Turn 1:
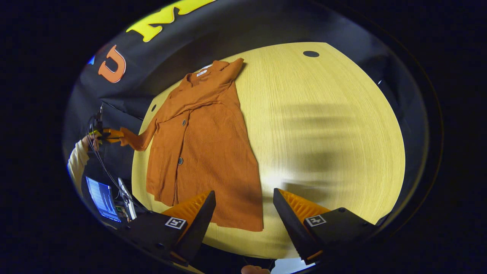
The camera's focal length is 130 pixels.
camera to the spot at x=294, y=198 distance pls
11.0 cm
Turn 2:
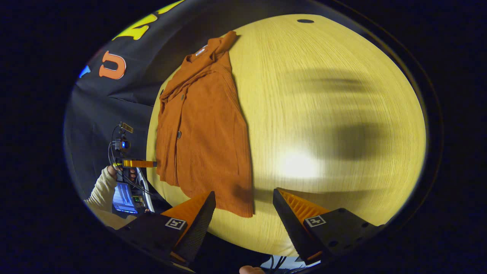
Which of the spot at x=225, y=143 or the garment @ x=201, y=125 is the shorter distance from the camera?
The spot at x=225, y=143
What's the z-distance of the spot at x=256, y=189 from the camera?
15.2 cm
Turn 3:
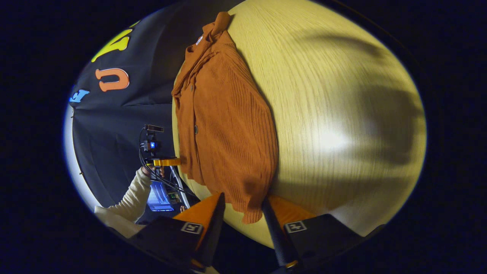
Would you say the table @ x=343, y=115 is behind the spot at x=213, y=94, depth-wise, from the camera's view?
Nope
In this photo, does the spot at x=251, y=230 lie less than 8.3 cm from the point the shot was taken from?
Nope
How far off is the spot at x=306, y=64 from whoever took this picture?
7.7 cm
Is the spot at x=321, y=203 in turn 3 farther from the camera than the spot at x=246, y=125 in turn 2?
Nope
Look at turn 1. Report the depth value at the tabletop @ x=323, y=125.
18.2 cm
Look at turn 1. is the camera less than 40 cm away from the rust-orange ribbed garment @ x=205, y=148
Yep
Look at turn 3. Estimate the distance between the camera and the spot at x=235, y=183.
16.6 cm
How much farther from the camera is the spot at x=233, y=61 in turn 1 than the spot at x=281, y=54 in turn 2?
23.9 cm
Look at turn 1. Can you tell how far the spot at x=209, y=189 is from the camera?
22.4 cm
